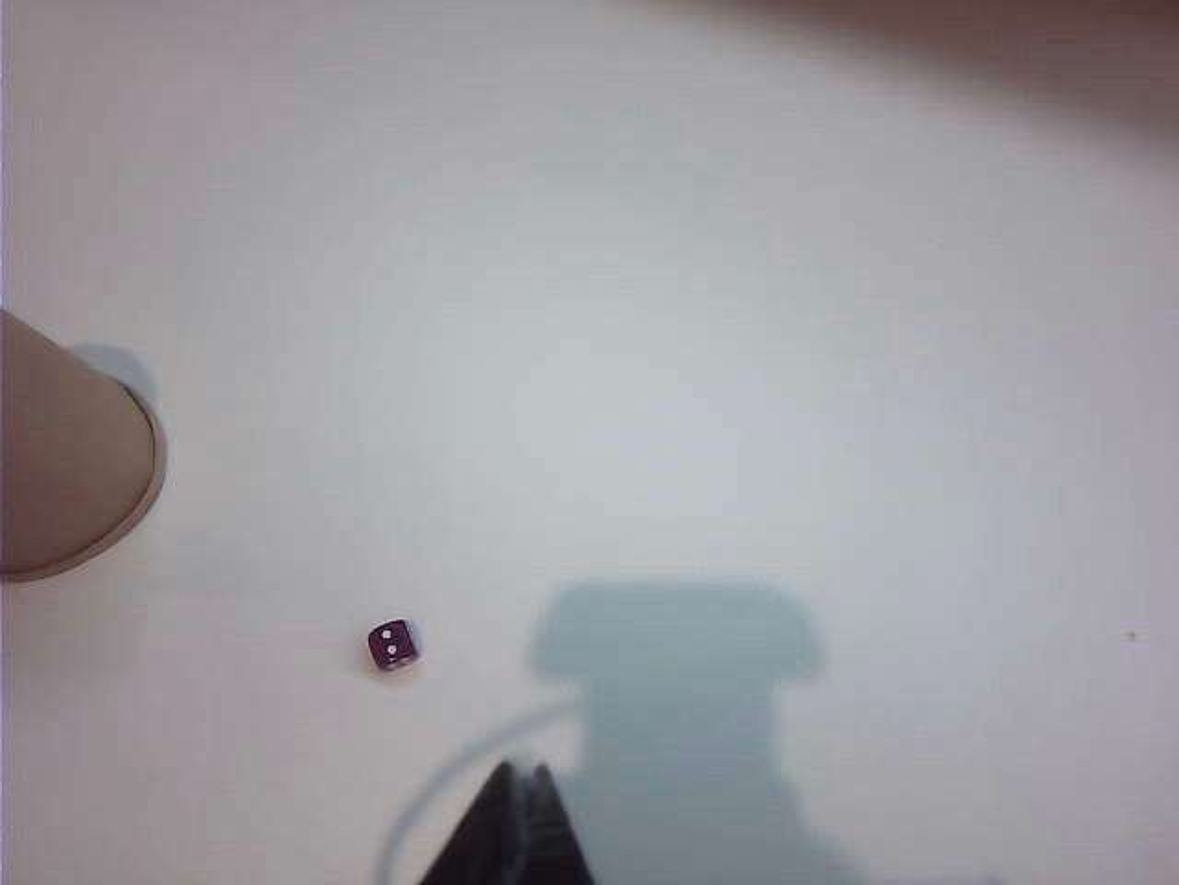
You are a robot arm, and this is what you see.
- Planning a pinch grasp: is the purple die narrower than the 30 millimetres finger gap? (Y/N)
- Y.
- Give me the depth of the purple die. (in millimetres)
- 255 millimetres.
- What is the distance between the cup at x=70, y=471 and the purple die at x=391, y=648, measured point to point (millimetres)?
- 106 millimetres.
